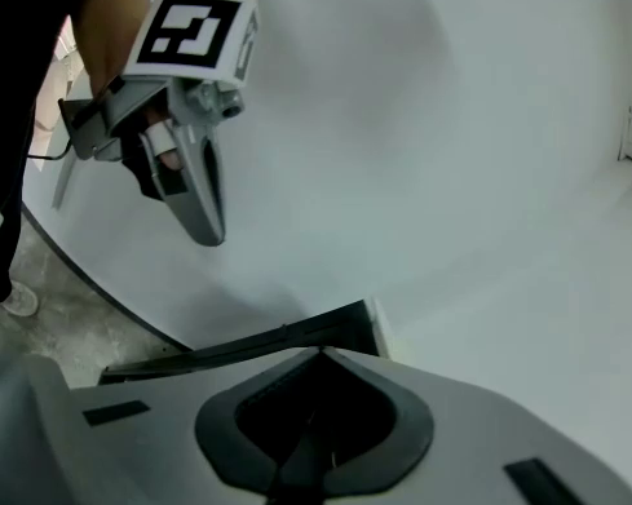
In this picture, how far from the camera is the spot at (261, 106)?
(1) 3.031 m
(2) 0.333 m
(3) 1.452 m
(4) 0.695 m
(2)
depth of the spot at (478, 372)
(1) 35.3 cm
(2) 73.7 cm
(1)
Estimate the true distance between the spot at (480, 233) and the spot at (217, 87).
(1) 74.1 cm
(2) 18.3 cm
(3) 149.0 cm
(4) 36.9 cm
(1)
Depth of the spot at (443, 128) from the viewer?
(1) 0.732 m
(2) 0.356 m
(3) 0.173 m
(2)
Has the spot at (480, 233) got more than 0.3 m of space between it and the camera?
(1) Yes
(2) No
(1)
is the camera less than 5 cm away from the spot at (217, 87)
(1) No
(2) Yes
(1)
